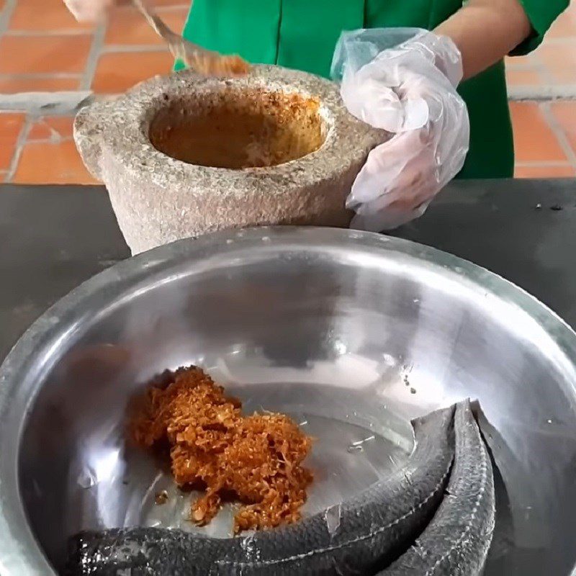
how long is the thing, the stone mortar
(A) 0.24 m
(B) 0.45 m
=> A
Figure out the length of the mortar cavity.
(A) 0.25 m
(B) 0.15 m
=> B
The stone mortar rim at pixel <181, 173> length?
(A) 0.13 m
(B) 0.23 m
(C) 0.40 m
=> B
